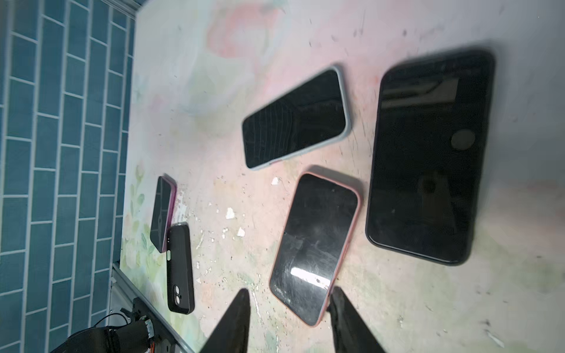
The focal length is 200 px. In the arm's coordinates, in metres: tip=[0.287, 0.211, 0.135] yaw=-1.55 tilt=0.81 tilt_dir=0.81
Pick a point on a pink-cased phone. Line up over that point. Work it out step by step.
Pink-cased phone: pixel (315, 247)
Spot straight below the gripper: (285, 298)
Offset right in the picture: about -0.047 m (as if seen from straight overhead; perspective puts the point's pixel right of the landing spot)
Offset up in the picture: about -0.005 m (as if seen from straight overhead; perspective puts the point's pixel above the landing spot)
Picture right, in the arm's axes = (cos(yaw), sin(yaw)) = (cos(-1.55), sin(-1.55)) = (0.021, -1.000)
Picture up, in the arm's axes = (-sin(yaw), cos(yaw)) = (1.000, 0.021)
Move = offset right * picture right + offset up * picture up = -0.047 * (0.021, -1.000) + (-0.005) * (1.000, 0.021) = (-0.006, 0.047) m
Goal = tip + move = (0.287, 0.211) + (-0.006, 0.047) = (0.281, 0.258) m
Distance to move = sqrt((-0.006)^2 + 0.047^2) = 0.047 m
Lined up to begin with (within 0.02 m)? 0.047 >= 0.02, so no
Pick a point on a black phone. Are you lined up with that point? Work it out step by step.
Black phone: pixel (428, 158)
Spot straight below the gripper: (285, 298)
Offset right in the picture: about 0.057 m
Offset up in the picture: about 0.074 m
Picture right, in the arm's axes = (cos(yaw), sin(yaw)) = (cos(-1.55), sin(-1.55)) = (0.021, -1.000)
Picture up, in the arm's axes = (-sin(yaw), cos(yaw)) = (1.000, 0.021)
Move = offset right * picture right + offset up * picture up = 0.057 * (0.021, -1.000) + 0.074 * (1.000, 0.021) = (0.075, -0.055) m
Goal = tip + move = (0.287, 0.211) + (0.075, -0.055) = (0.362, 0.156) m
Distance to move = sqrt(0.075^2 + (-0.055)^2) = 0.093 m
Lined up (within 0.02 m)? 0.093 >= 0.02, so no
